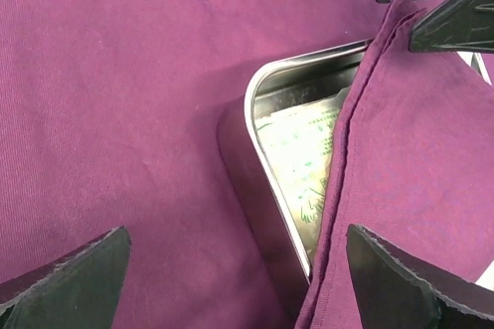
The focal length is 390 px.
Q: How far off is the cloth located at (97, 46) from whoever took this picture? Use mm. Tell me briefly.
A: Depth: 188 millimeters.
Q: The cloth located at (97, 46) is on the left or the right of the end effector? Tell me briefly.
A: Looks like left.
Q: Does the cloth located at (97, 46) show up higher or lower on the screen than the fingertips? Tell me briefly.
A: The cloth located at (97, 46) is higher in the image.
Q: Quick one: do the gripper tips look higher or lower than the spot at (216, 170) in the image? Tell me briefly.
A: The gripper tips are lower in the image.
